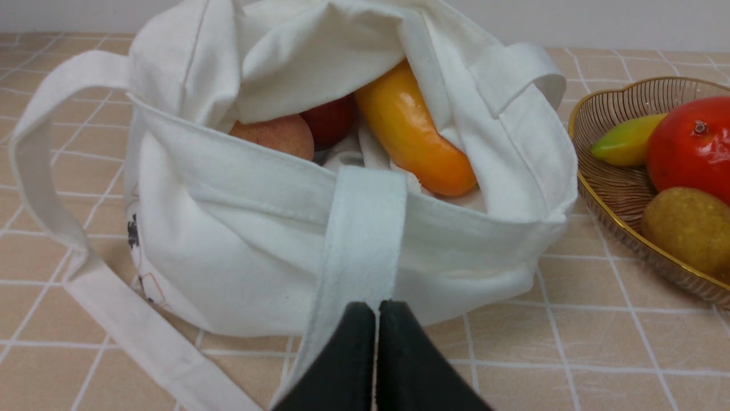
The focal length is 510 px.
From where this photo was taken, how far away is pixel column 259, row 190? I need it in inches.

It's roughly 7.1 in from the lens.

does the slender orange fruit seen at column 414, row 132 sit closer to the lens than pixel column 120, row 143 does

yes

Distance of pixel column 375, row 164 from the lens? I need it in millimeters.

346 mm, roughly.

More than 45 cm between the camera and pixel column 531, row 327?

no

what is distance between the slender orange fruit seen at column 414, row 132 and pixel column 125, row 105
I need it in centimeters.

Around 26.0 cm, point to point.

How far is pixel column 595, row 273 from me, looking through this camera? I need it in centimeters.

About 30.9 cm.

